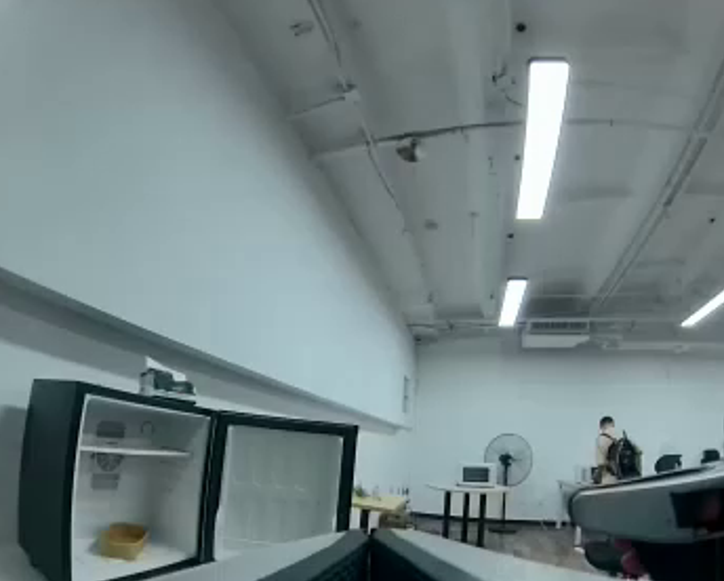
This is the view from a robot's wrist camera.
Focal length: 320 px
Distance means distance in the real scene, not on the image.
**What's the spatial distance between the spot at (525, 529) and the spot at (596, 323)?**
330 cm

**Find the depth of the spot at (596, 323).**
420 cm

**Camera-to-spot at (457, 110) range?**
197 cm

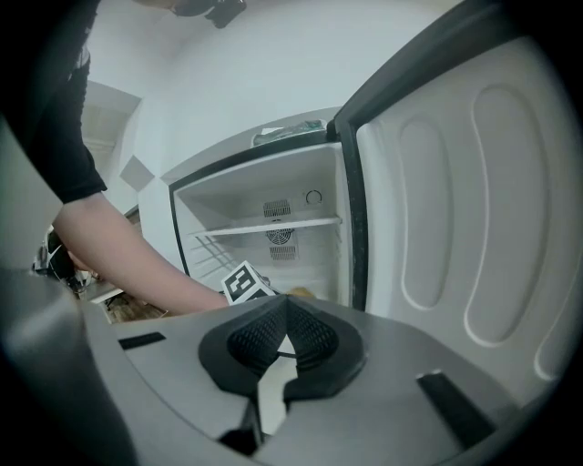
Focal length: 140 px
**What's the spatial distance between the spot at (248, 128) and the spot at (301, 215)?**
41 cm

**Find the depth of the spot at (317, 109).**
39 cm

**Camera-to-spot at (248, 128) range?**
46 cm

